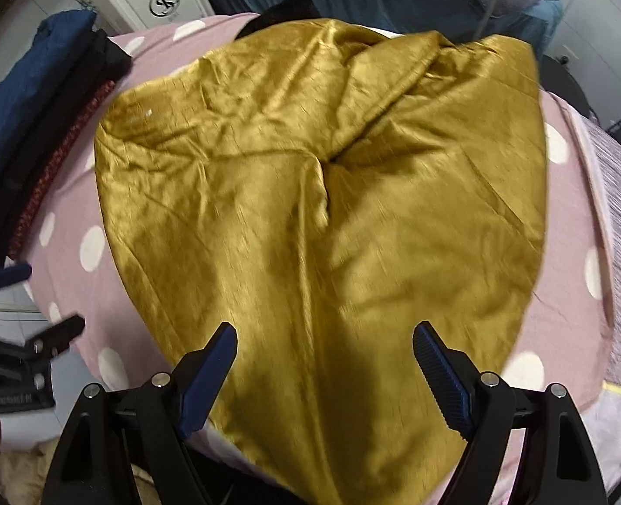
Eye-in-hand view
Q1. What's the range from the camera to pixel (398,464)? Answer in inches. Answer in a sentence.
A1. The estimated depth of pixel (398,464) from the camera is 5.6 in.

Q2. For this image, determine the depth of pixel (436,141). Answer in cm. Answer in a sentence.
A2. Pixel (436,141) sits 19.1 cm from the camera.

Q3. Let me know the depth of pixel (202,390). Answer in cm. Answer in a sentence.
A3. From where the picture was taken, pixel (202,390) is about 7.6 cm away.

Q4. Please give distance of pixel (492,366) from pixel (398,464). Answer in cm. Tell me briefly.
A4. Straight-line distance, pixel (492,366) to pixel (398,464): 11.4 cm.

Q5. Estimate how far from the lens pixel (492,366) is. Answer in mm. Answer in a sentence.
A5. Pixel (492,366) has a depth from the camera of 175 mm.

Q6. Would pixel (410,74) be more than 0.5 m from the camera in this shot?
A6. no

